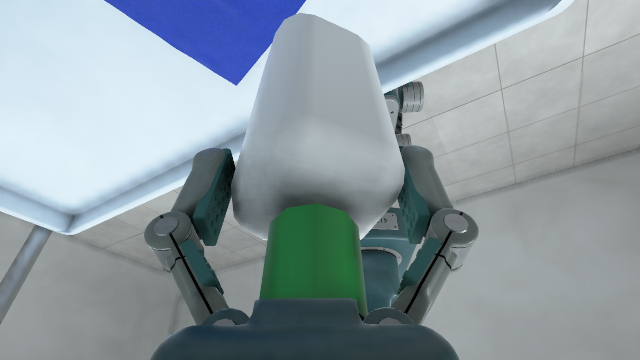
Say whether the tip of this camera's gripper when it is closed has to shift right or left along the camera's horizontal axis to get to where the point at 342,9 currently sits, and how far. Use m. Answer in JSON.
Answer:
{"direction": "right", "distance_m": 0.030}

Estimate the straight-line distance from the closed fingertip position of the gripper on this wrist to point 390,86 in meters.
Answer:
0.34

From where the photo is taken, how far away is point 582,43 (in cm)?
121.0

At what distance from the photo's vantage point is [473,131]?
156.9 cm

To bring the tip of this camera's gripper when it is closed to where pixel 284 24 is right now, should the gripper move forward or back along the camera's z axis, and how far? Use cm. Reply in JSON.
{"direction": "forward", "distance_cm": 3.1}

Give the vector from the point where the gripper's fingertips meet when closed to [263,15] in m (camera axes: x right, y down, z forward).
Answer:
(-0.066, -0.196, 0.265)

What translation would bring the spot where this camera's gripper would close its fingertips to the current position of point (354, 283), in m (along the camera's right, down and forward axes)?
(0.011, 0.030, -0.043)

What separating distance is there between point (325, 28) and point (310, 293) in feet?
0.41

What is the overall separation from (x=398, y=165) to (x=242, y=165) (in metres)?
0.05

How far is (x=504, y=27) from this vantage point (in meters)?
0.36

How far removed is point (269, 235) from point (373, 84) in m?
0.07

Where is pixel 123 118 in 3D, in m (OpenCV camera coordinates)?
(-0.318, -0.099, 0.510)

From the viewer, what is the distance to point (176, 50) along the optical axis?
42.0cm

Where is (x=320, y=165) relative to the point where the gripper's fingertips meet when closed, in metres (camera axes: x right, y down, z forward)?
(0.003, 0.000, -0.031)

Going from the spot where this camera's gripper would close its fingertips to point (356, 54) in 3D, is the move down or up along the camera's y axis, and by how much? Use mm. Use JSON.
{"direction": "up", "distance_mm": 52}

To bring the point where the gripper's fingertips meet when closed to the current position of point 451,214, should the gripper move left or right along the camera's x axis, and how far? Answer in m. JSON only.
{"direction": "right", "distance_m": 0.040}

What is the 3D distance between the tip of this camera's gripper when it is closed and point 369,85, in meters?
0.04

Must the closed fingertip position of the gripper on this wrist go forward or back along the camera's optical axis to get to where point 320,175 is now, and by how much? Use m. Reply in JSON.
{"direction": "back", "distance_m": 0.030}

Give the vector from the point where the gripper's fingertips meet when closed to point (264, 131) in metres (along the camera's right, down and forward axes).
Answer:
(-0.013, -0.009, -0.030)

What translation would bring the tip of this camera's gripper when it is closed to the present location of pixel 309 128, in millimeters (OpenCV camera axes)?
(0, -10, -31)
